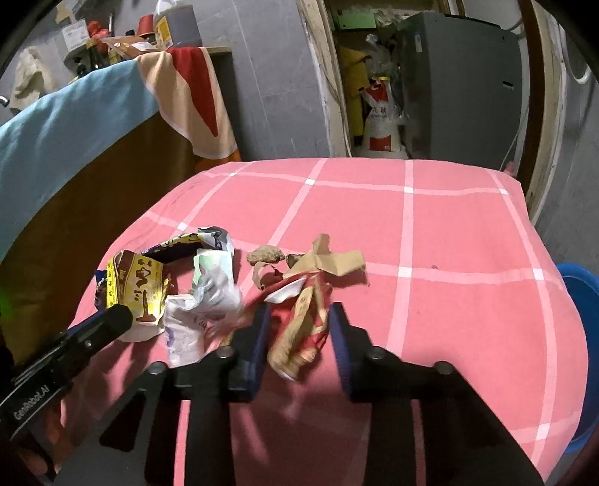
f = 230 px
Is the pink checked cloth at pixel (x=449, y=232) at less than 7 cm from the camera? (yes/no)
no
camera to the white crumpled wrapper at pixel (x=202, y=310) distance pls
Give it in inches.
around 4.1 in
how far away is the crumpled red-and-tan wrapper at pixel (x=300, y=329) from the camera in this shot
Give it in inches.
around 3.9 in
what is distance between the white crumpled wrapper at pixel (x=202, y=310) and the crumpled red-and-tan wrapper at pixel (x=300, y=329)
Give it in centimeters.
around 4.9 cm
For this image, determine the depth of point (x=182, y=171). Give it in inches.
around 14.5 in
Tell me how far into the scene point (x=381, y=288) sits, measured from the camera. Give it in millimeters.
around 138 mm
